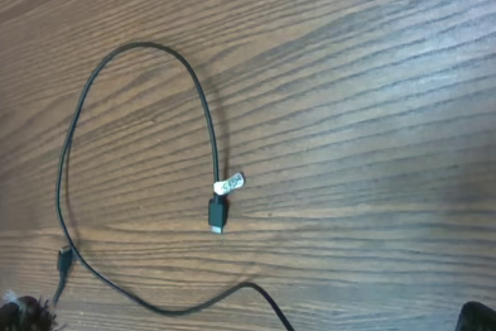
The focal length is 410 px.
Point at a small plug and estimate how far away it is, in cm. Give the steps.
Location: (217, 204)
Edge pixels: (218, 195), (218, 233)
Apparent size = 233 - 195 = 38 px
Real size ≈ 2.9 cm
Depth = focal length * real size / apparent size = 410 * 2.9 / 38 = 31.3 cm
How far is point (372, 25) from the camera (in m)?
0.247
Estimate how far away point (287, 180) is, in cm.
28.4
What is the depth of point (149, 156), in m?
0.332
